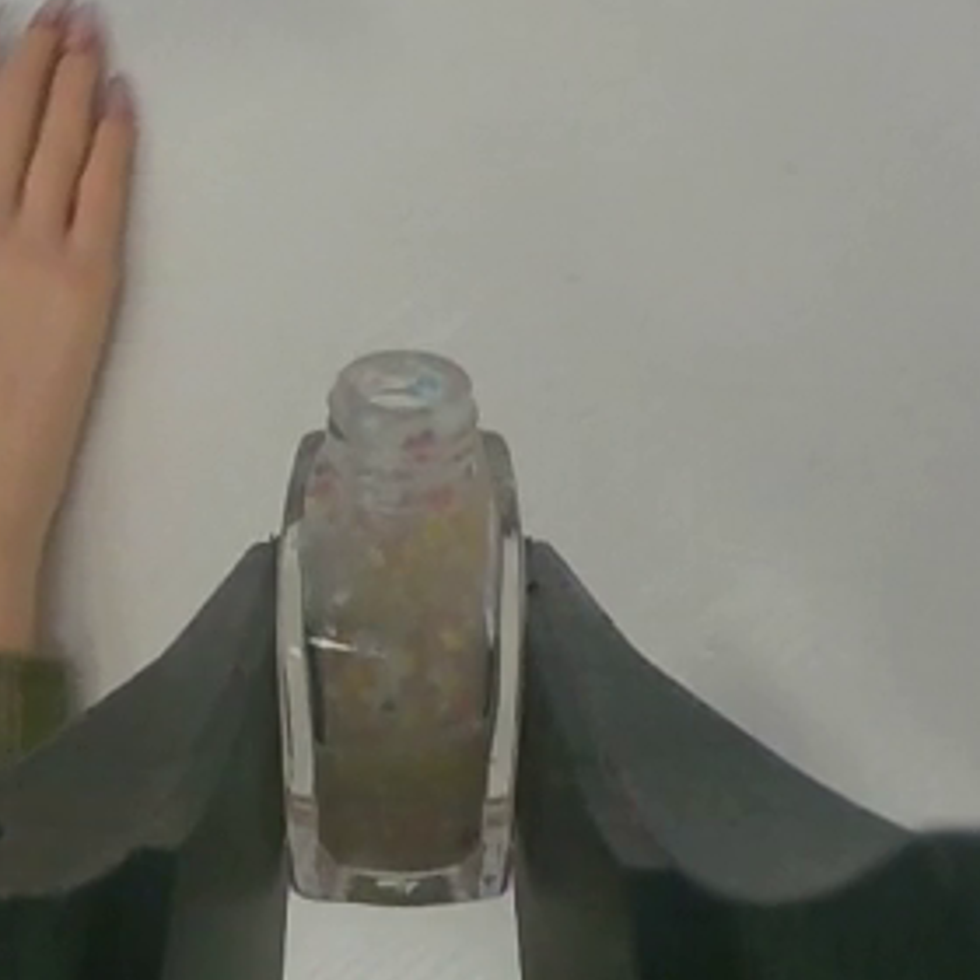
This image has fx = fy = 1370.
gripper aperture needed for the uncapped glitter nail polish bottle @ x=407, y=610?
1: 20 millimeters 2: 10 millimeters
1
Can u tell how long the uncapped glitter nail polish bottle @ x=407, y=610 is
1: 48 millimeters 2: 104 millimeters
1
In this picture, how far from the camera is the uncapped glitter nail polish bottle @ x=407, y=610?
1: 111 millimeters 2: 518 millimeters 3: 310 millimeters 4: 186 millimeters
1
